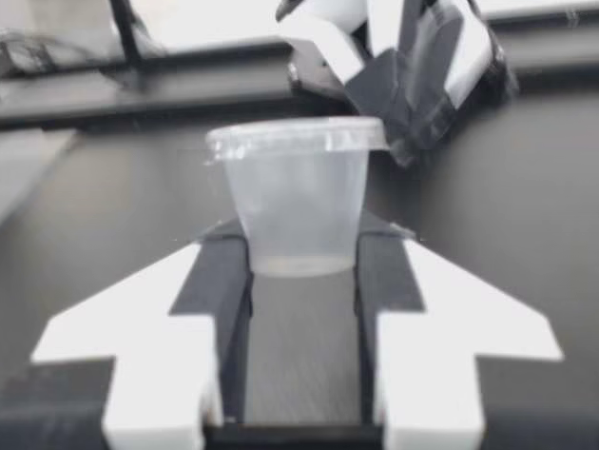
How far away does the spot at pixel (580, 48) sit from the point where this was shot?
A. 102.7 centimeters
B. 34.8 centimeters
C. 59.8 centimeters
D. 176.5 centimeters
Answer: C.
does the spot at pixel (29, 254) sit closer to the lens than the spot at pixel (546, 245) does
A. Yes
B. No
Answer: B.
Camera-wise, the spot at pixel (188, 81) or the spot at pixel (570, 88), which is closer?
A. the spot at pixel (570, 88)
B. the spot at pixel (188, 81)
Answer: A.
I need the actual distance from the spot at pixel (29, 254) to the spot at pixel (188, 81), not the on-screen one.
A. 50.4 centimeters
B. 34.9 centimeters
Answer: B.
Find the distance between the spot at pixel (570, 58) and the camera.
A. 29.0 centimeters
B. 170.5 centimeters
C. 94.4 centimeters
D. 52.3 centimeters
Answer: D.
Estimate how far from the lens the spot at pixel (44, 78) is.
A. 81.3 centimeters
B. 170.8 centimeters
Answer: A.
